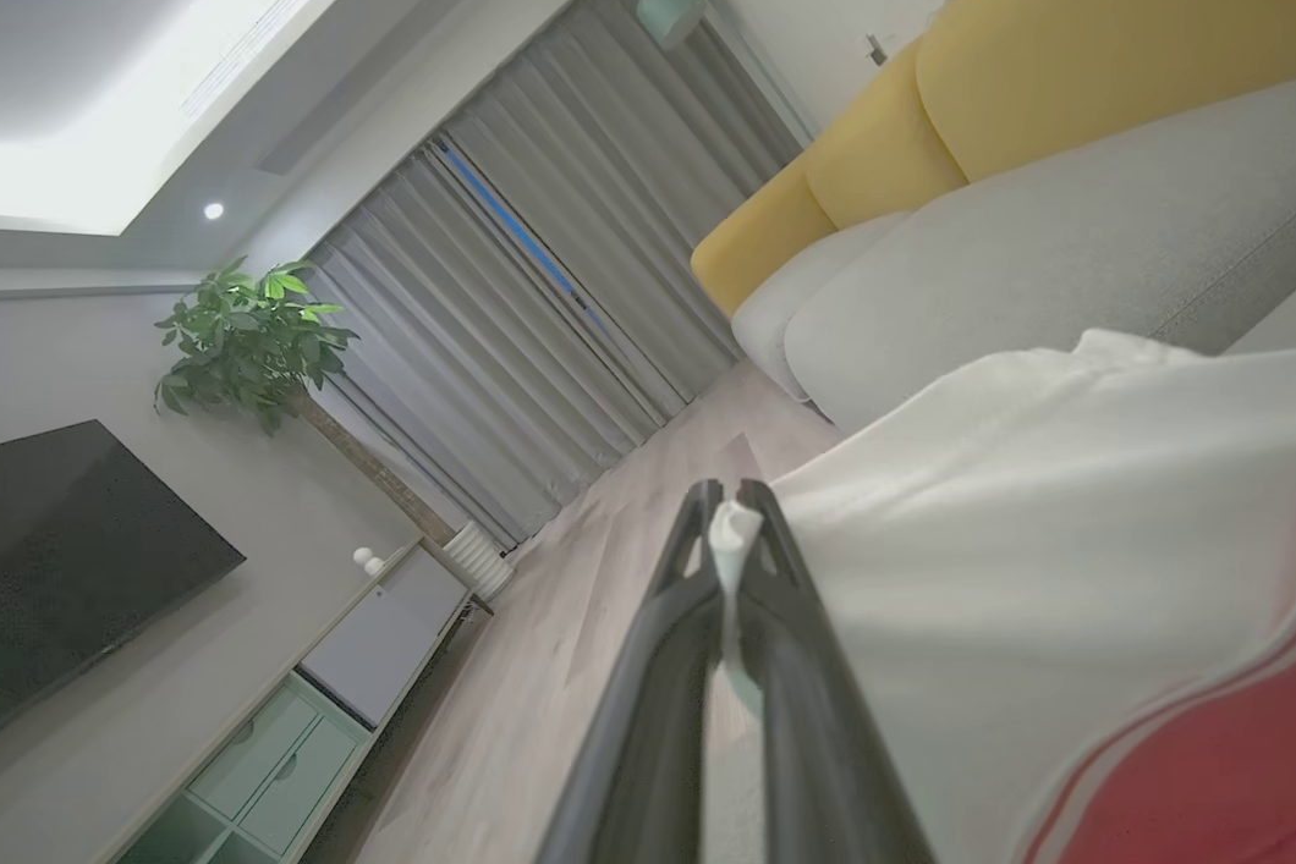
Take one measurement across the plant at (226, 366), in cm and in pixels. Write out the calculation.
True size ≈ 71.0 cm
Endpoints: (174, 410), (304, 302)
Apparent size = √((304 − 174)² + (410 − 302)²) = 169 px
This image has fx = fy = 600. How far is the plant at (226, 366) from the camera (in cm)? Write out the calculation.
Depth = focal length × true size ÷ apparent size = 600 × 71.0 ÷ 169 = 252.1 cm
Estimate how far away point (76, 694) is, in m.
1.514
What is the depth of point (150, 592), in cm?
178.3
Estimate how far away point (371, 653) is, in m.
2.030
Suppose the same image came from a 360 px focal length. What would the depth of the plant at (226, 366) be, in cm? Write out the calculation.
Depth = focal length × true size ÷ apparent size = 360 × 71.0 ÷ 169 = 151.2 cm
